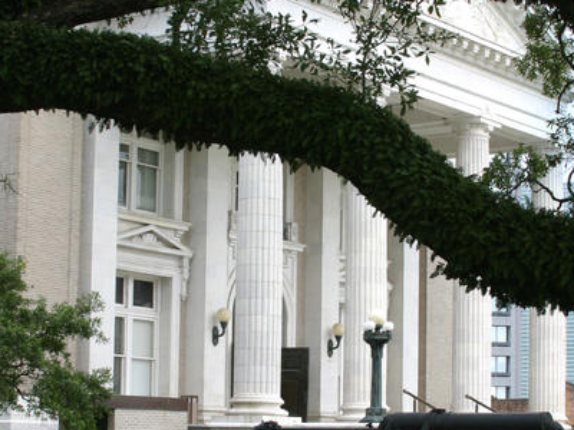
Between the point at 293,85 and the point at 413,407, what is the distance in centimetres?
2768

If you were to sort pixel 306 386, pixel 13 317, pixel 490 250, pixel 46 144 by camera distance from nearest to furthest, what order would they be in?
pixel 490 250 → pixel 13 317 → pixel 46 144 → pixel 306 386

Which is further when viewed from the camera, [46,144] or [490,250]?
[46,144]

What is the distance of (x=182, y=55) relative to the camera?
40.7 ft

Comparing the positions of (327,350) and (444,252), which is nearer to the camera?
(444,252)

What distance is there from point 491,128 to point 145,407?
14.1 metres

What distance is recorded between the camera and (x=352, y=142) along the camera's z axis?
12.1m

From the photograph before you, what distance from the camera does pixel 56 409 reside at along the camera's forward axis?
2179 centimetres

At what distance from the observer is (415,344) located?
43.1 m

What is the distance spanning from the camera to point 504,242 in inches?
465

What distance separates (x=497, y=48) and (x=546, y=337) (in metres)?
8.58

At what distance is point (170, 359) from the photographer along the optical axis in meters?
36.1

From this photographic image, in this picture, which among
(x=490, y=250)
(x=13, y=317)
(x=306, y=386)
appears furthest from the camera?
(x=306, y=386)

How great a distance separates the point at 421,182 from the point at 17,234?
70.4 ft

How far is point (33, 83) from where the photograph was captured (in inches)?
480

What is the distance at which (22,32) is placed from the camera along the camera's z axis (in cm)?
1225

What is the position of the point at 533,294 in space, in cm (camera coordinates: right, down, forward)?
(203, 66, 1195)

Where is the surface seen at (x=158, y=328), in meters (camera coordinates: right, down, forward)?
(-3.20, 2.84, 36.28)

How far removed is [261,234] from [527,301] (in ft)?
72.0

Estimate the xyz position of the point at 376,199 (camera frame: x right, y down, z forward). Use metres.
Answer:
(0.74, -0.12, 12.05)

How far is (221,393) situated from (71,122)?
7.79 m

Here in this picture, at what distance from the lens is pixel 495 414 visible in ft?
32.7

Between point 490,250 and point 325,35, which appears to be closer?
point 490,250
